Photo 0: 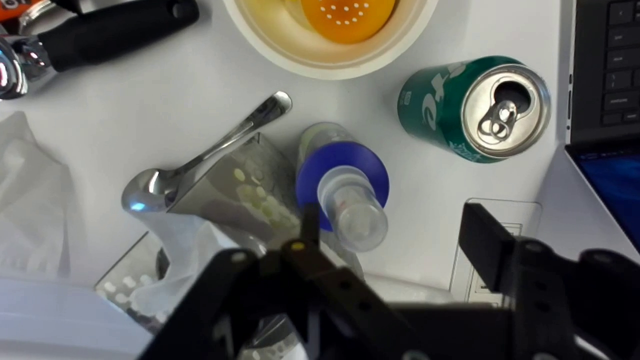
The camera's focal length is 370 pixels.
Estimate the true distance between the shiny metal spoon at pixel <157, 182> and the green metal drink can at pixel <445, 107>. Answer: ~9.5 inches.
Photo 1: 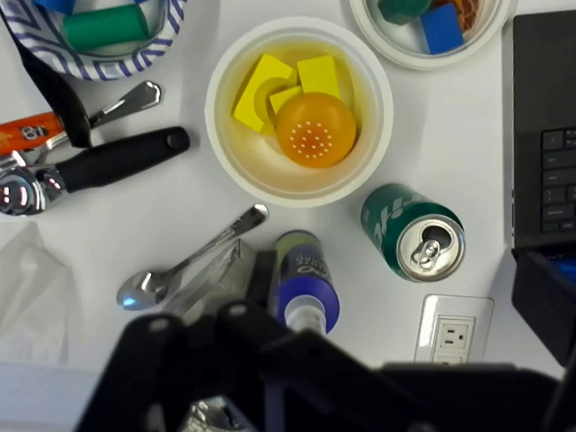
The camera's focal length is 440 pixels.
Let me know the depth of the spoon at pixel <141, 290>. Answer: ~17.5 inches.
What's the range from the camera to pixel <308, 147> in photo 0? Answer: ~10.3 inches.
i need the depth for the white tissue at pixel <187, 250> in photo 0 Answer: ~8.3 inches.
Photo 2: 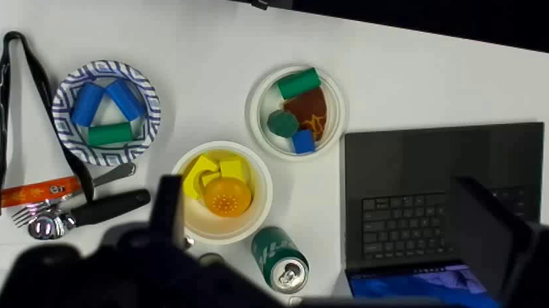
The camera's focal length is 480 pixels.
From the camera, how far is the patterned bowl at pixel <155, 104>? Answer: ~26.6 inches.
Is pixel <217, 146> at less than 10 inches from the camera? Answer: No.
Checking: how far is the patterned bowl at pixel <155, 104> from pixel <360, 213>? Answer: ~14.9 inches.
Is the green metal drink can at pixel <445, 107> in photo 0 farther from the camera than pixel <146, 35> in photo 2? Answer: No.
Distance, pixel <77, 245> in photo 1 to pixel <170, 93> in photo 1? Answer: ~7.0 inches.
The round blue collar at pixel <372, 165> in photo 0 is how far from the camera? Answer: ~8.0 inches.
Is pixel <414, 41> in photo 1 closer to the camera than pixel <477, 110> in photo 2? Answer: Yes.
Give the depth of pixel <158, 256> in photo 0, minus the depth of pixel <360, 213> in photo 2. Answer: -23.3 inches.
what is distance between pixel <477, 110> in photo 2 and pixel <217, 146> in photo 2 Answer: ~17.4 inches.
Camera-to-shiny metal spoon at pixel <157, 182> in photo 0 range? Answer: ~12.5 inches.
